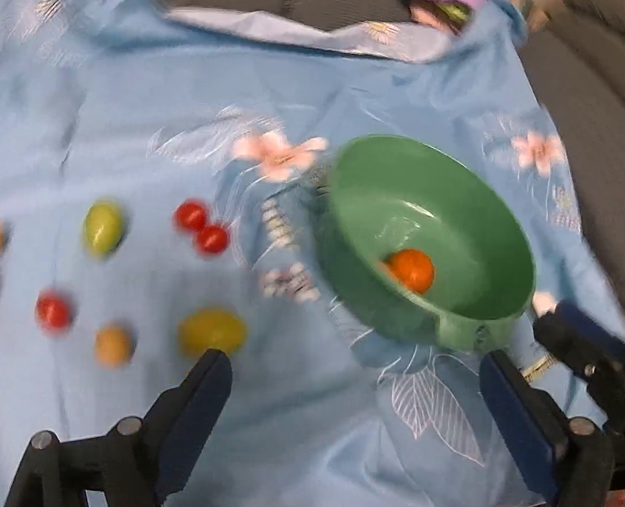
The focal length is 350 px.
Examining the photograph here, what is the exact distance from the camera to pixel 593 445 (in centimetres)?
5.2

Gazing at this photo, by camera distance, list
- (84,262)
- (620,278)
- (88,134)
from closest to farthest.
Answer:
(84,262), (88,134), (620,278)

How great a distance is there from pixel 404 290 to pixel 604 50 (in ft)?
3.236

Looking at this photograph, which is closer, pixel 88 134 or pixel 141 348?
pixel 141 348

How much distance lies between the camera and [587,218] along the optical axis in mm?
566

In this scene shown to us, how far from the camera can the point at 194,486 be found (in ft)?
0.538

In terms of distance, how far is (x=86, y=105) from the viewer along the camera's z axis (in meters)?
0.316

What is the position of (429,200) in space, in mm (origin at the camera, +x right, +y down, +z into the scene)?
(128, -59, 368)

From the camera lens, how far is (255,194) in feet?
0.938

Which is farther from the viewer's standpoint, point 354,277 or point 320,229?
point 320,229

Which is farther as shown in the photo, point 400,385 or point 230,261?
point 230,261

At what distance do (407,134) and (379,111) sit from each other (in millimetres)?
58

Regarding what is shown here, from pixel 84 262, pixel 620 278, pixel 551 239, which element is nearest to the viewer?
pixel 84 262

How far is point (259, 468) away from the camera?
175mm

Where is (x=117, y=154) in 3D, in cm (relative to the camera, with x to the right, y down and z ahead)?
(-17.8, -8.8, 27.2)

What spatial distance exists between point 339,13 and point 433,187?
412mm

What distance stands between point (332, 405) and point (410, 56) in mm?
609

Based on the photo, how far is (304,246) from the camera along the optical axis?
0.304 metres

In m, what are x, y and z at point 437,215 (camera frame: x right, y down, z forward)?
(0.138, -0.044, 0.371)

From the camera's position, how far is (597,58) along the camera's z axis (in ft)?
1.919

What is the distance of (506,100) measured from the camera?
0.622 meters

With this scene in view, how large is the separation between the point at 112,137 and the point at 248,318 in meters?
0.211

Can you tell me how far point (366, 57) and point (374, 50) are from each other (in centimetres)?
2.0
